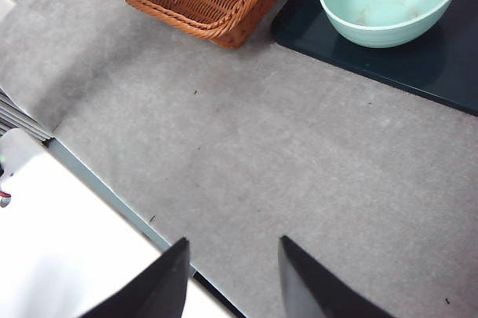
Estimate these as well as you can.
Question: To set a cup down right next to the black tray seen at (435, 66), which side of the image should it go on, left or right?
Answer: right

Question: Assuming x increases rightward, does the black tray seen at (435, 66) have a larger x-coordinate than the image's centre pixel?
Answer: yes

